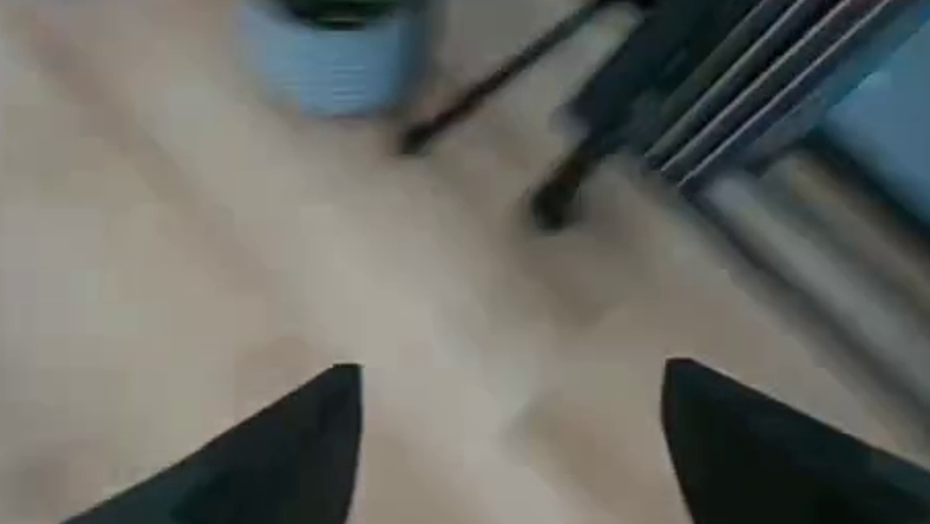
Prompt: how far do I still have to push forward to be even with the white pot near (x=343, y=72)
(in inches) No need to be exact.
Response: 9in.

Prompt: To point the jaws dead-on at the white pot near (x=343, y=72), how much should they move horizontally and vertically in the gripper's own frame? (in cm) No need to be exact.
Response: 7cm to the left, 4cm up.

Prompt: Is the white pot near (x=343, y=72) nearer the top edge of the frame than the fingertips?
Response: Yes.

